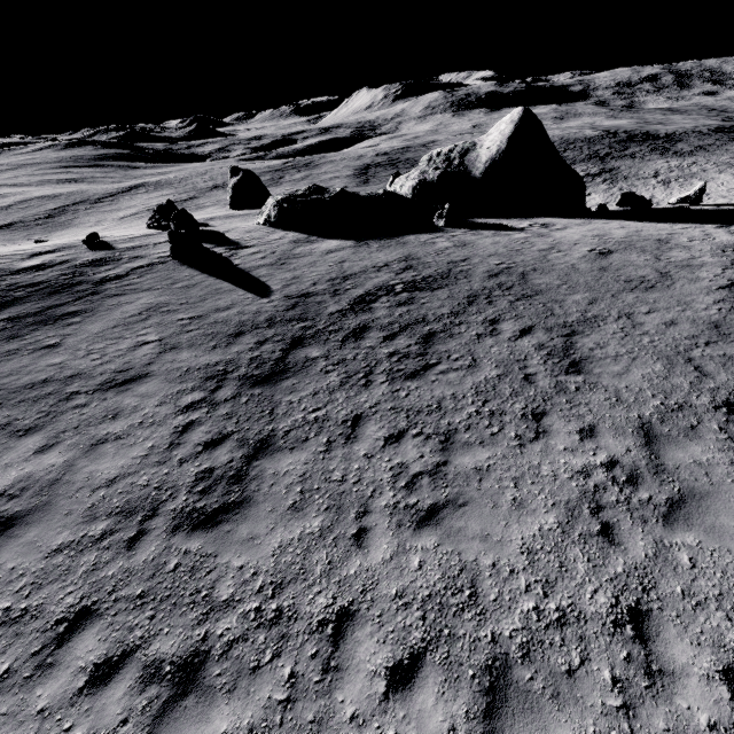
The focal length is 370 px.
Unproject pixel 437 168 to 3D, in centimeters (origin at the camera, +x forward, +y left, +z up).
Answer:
(2725, -524, 1477)

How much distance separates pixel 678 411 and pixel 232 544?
31.5 ft

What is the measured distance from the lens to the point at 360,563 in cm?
602

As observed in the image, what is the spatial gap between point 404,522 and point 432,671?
6.98 feet

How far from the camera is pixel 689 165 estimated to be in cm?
4919

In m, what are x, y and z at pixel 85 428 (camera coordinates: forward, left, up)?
(9.14, 7.01, -1.53)

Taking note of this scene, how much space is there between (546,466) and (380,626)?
14.0 ft

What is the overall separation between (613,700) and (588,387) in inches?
245

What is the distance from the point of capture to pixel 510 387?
9.16 m

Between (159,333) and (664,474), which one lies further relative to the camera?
(159,333)

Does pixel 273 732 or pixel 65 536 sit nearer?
pixel 273 732

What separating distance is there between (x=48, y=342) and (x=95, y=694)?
11705mm

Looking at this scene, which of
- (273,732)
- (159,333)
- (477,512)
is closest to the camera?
(273,732)

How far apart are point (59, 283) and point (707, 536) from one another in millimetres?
22880

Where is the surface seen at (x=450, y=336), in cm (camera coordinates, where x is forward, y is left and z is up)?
(1119, -253, 93)

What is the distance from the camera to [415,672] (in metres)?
4.81

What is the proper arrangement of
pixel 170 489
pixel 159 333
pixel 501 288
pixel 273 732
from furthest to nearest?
1. pixel 501 288
2. pixel 159 333
3. pixel 170 489
4. pixel 273 732

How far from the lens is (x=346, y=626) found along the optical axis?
5309 millimetres

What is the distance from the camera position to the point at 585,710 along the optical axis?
4391 mm

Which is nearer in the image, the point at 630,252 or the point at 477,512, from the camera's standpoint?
the point at 477,512

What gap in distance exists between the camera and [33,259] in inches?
768

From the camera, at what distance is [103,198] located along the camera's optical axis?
62375mm

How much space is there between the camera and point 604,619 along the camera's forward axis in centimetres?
511
